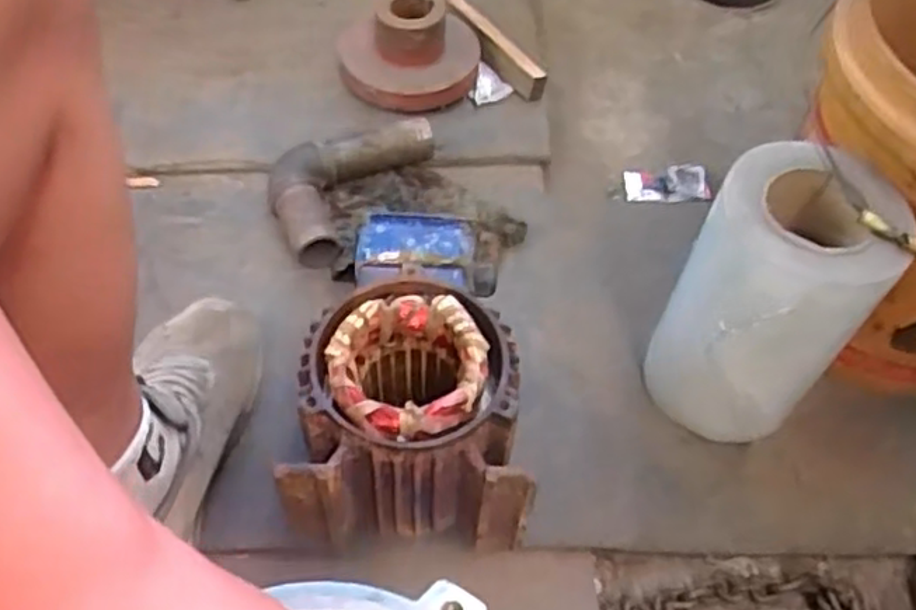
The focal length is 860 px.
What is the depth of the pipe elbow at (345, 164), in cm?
92.0
